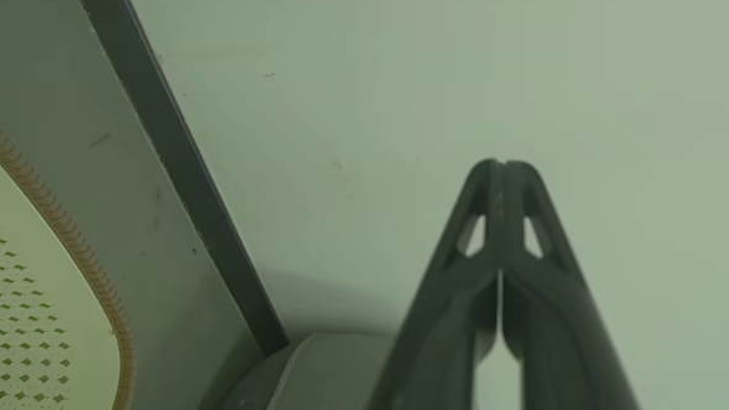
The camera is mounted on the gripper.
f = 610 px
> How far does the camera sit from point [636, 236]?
67.0 cm
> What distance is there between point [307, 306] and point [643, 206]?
48.9 cm
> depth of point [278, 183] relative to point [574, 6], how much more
23.8 cm
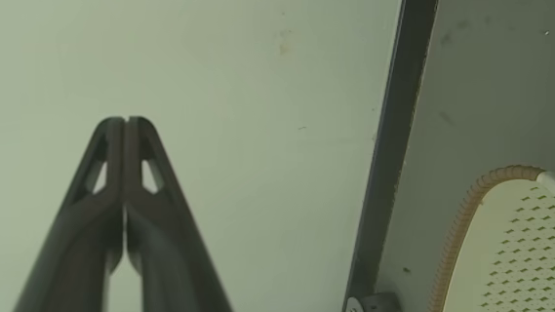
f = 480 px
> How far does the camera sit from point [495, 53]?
63.5 cm
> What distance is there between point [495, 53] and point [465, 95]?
7.0 cm
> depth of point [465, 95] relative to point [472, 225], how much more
18.3 cm
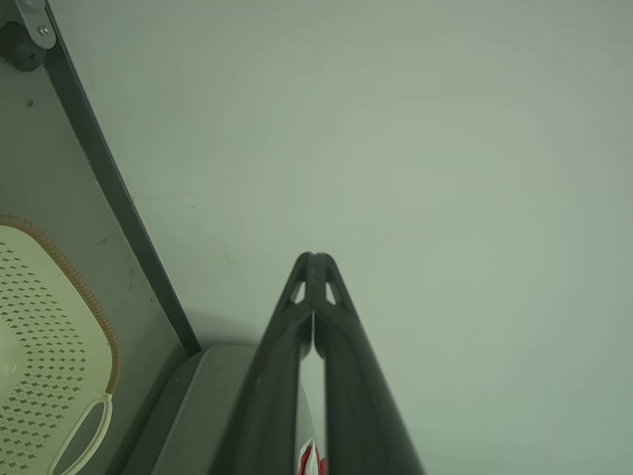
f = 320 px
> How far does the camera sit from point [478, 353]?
78.2 cm
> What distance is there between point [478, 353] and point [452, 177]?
48.8 cm
